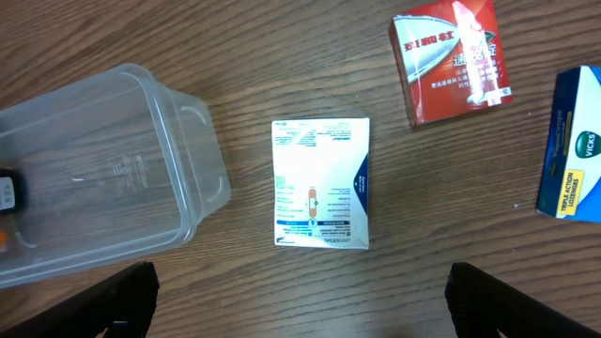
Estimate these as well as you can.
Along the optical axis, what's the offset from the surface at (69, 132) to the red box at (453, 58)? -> around -0.111 m
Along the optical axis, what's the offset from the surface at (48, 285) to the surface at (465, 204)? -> around -0.103 m
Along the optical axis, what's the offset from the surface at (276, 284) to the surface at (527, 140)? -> around -0.057 m
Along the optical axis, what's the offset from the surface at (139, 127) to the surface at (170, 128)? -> around -0.112 m
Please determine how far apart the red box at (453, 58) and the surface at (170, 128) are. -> around 0.213 m
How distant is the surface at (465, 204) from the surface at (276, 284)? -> around 0.194 m
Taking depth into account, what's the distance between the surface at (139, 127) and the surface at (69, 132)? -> around 0.091 m
